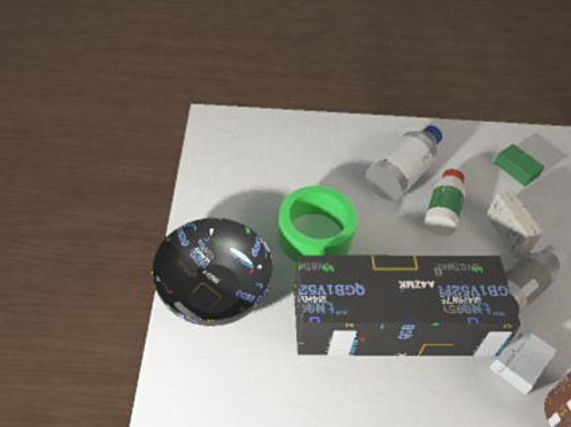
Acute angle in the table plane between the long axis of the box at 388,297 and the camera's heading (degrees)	83
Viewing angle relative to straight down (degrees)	37
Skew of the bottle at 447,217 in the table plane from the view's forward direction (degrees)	16
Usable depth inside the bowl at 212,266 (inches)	2
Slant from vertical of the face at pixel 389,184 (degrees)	1
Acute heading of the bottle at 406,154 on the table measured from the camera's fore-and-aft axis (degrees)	35
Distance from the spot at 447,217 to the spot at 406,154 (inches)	4
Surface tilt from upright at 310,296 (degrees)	90
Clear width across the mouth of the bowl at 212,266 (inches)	6
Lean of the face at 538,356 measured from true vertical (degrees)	90
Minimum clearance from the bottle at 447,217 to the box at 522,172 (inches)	3
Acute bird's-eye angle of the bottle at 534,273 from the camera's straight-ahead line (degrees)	45
